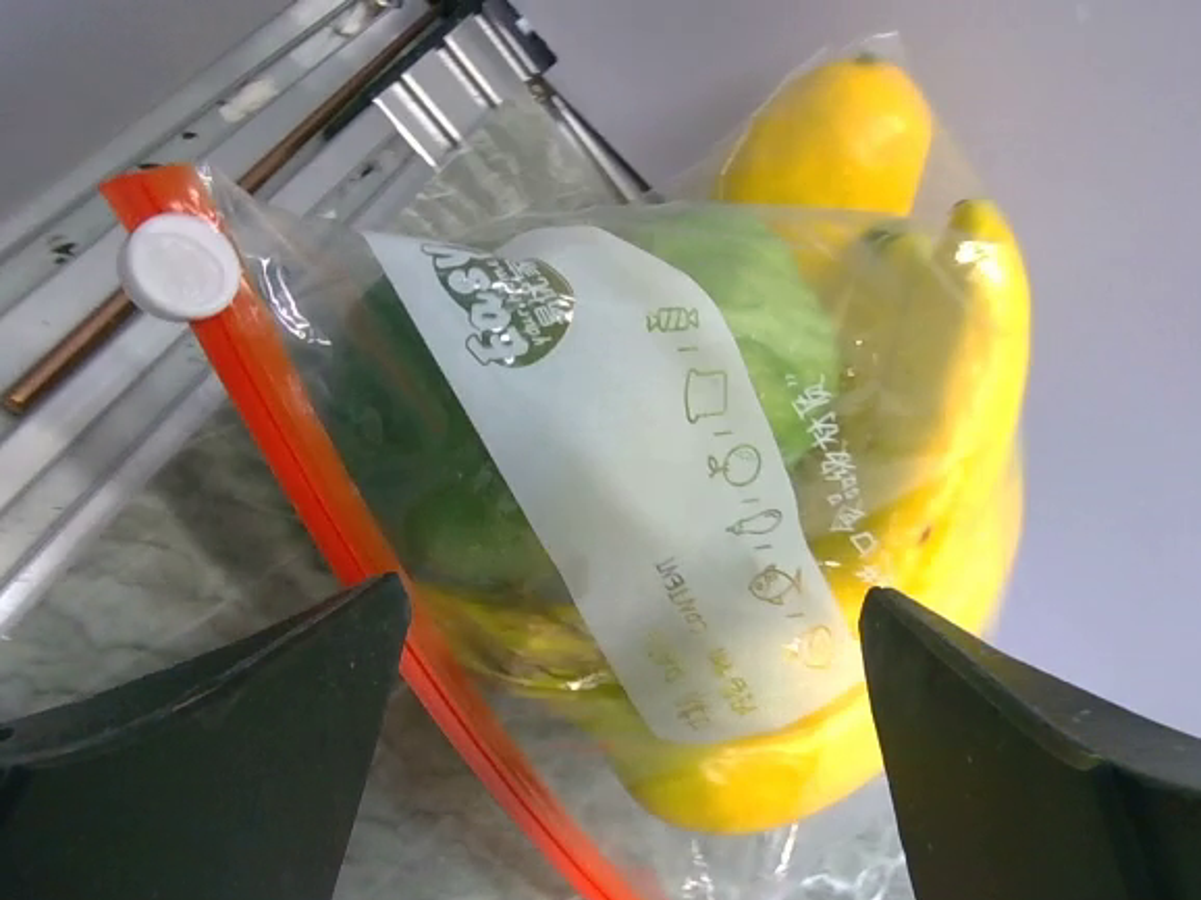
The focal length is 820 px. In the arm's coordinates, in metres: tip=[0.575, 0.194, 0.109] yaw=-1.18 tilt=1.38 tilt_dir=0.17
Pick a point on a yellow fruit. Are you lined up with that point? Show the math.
Yellow fruit: at (832, 136)
Going straight down, the gripper lands at: (511, 629)
Gap right in the picture ≈ 0.066 m
Gap up in the picture ≈ 0.159 m
Picture right, in the arm's axes = (cos(yaw), sin(yaw)) = (cos(-1.18), sin(-1.18)) = (0.381, -0.925)
Picture up, in the arm's axes = (-sin(yaw), cos(yaw)) = (0.925, 0.381)
Move = gap right × picture right + gap up × picture up = 0.066 × (0.381, -0.925) + 0.159 × (0.925, 0.381) = (0.172, 0.000) m
New position = tip + move = (0.575, 0.194) + (0.172, 0.000) = (0.747, 0.194) m
Length of the move = √(0.172² + 0.000²) = 0.172 m
Lined up (within 0.02 m)? 0.172 ≥ 0.02, so no
